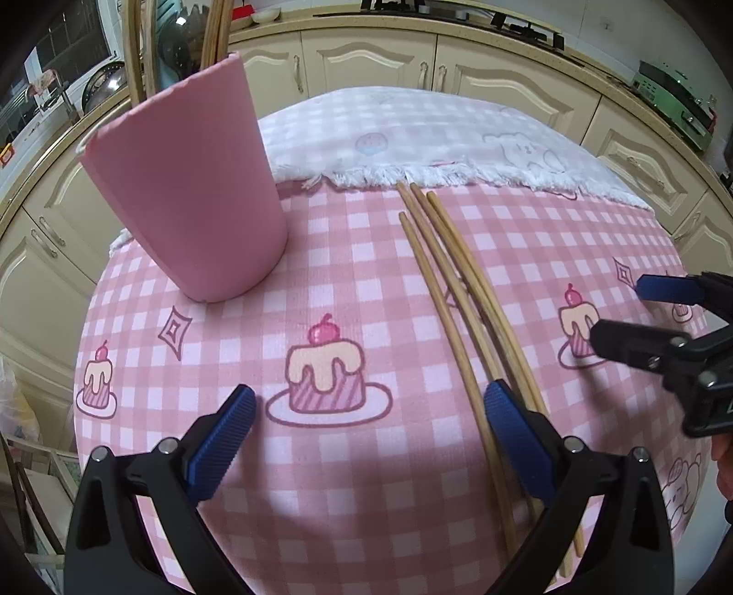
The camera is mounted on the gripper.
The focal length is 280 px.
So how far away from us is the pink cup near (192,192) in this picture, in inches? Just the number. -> 3.3
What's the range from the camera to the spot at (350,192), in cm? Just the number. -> 17.5
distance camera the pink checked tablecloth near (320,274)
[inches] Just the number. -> 5.7
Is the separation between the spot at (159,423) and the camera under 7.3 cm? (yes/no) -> no
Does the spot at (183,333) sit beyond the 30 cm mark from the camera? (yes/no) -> no
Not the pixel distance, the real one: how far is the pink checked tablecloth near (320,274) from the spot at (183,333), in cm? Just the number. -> 8.4
